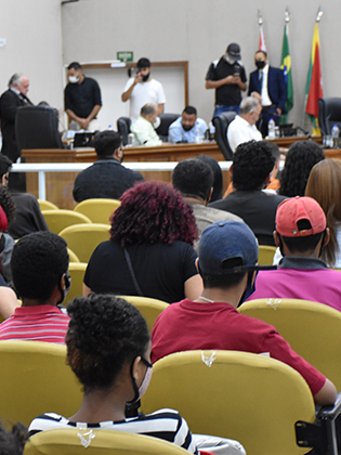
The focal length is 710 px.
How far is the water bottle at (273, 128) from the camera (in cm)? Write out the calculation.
Edge pixels: (271, 118), (270, 139)
Physical size ≈ 24.2 cm
Size in pixels = sqrt((271 - 270)^2 + (139 - 118)^2) = 21 px
Distance from the camera = focal length * physical size / size in pixels = 710 * 24.2 / 21 = 818.2 cm
